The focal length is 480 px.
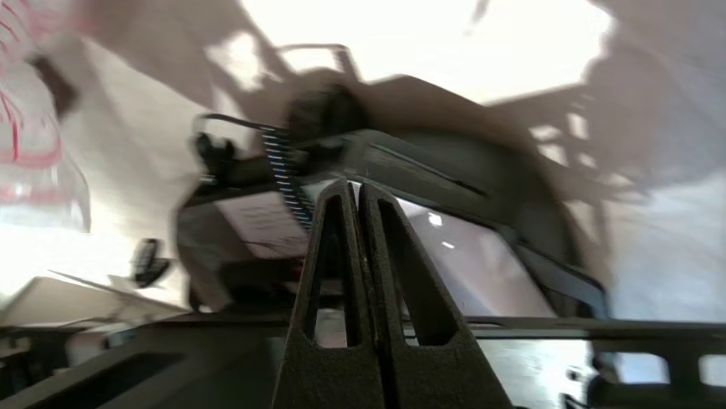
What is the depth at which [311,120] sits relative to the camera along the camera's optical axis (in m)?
0.57

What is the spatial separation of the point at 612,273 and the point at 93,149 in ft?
3.06

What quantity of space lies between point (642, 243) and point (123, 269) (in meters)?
1.09

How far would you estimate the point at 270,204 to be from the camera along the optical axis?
0.47 metres

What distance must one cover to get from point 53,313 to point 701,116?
138.4cm

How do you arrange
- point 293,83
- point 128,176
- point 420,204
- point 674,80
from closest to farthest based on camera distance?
point 420,204 → point 674,80 → point 293,83 → point 128,176

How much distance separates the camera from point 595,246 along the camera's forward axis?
723 millimetres

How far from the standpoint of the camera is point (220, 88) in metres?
0.72

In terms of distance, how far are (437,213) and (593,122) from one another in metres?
0.29

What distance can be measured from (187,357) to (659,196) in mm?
600

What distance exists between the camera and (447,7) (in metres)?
0.57

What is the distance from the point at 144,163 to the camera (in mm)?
880

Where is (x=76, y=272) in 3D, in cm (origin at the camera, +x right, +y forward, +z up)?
(-79.6, 125.9, -18.9)

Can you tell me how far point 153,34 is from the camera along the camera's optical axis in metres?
0.69

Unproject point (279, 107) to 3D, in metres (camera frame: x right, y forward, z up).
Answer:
(-0.126, 0.711, 0.144)

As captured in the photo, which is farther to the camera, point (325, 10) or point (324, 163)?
point (325, 10)

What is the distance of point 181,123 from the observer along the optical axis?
0.79 metres

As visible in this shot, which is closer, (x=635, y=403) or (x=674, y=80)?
(x=635, y=403)

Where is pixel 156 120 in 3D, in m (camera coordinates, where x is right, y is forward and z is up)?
(-0.355, 0.799, 0.144)

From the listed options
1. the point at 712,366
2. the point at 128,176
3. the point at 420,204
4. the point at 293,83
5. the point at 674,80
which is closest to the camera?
the point at 712,366

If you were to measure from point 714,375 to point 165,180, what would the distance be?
862mm

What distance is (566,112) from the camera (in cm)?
60.6

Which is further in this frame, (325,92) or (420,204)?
(325,92)
